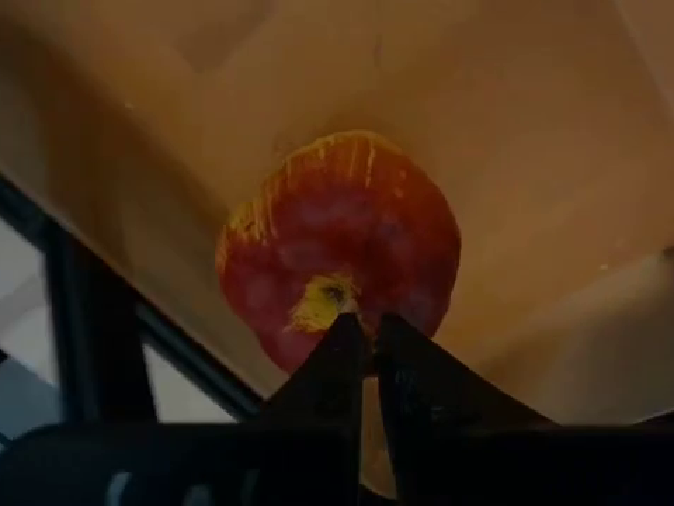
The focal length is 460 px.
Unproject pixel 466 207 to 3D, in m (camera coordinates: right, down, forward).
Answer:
(0.058, -0.020, 0.206)

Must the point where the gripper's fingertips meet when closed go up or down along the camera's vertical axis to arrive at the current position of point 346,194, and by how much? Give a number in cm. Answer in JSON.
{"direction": "up", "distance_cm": 3.5}

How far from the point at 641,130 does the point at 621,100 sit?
16mm

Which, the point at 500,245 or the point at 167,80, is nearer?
the point at 167,80

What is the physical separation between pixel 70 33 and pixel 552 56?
19.1 centimetres

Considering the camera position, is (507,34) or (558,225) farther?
(558,225)

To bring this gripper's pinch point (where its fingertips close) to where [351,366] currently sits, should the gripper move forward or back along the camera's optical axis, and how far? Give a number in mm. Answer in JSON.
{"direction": "back", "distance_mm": 33}

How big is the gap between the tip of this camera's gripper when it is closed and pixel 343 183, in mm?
41

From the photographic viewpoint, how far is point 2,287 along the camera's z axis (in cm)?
26.3

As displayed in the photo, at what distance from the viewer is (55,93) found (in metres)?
0.175

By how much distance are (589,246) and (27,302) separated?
309mm

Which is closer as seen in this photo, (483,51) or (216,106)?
(483,51)

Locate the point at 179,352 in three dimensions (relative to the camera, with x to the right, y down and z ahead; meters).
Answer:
(-0.085, 0.053, 0.242)

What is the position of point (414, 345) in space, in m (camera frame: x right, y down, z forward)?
(0.015, 0.017, 0.085)

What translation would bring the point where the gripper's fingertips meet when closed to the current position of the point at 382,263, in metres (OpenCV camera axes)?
(0.004, -0.017, 0.013)

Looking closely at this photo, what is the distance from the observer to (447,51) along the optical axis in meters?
0.174

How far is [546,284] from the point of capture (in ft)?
0.730

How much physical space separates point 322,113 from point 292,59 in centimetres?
2.4

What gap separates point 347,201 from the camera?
11.9cm

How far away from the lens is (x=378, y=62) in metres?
0.179

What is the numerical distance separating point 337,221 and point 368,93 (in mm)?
88

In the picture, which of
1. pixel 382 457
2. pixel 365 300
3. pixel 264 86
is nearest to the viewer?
pixel 365 300

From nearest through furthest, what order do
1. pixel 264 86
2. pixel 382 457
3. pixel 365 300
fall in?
pixel 365 300 < pixel 264 86 < pixel 382 457

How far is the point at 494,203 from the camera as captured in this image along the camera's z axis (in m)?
0.204

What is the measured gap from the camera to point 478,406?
2.48 inches

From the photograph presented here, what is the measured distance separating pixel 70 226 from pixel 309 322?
3.68 inches

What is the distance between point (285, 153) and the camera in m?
0.201
